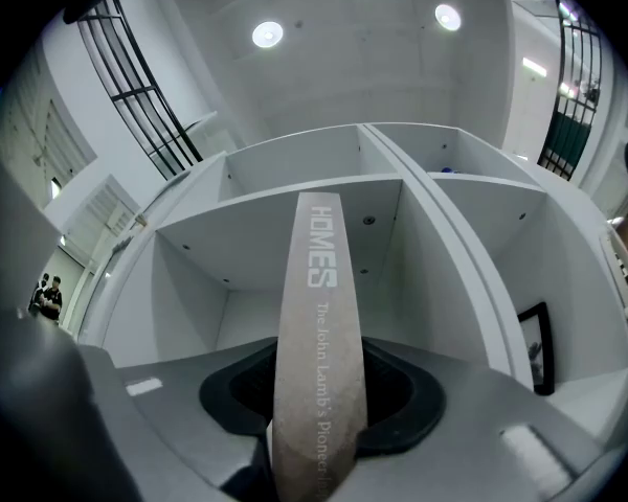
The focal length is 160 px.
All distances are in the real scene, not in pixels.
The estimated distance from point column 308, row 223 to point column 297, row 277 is 4.3 centimetres.
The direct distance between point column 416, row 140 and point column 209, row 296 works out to 66.3 centimetres.
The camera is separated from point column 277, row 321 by 32.6 centimetres.
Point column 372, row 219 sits 19.8 centimetres from the camera.
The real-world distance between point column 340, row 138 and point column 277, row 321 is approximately 48.8 centimetres.
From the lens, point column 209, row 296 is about 33.1 centimetres away.
